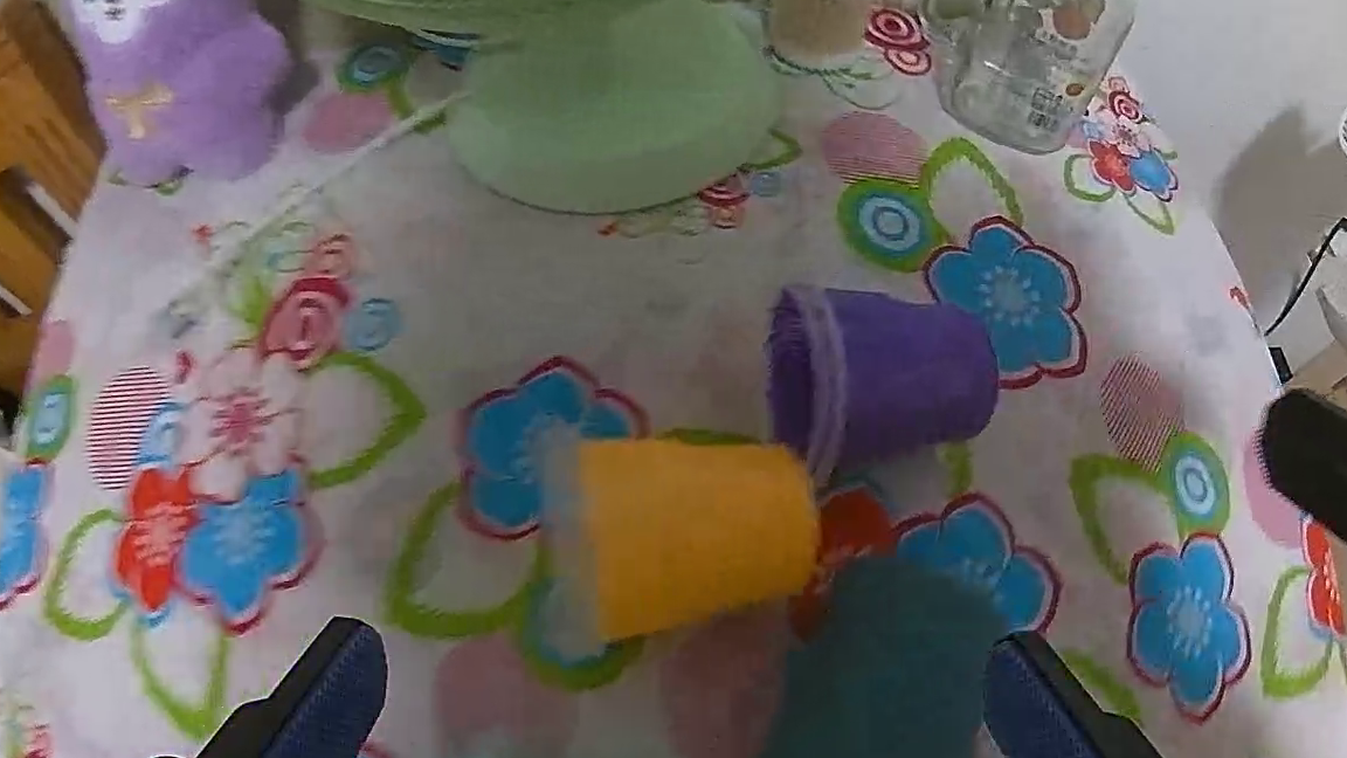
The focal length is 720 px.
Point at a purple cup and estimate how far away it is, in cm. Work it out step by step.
Position in the image: (890, 377)
Endpoints: (880, 462), (884, 294)
Apparent span = √((884 - 880)² + (462 - 294)²) = 168 px
Actual span ≈ 5.8 cm
Distance = focal length · actual span / apparent span = 720 · 5.8 / 168 = 24.9 cm
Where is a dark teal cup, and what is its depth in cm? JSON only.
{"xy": [867, 757], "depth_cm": 18.8}
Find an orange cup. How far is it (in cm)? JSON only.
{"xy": [691, 546], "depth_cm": 20.7}
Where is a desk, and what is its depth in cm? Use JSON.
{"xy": [229, 353], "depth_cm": 29.7}
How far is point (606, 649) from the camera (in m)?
0.25
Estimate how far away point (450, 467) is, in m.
0.28
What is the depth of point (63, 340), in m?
0.30
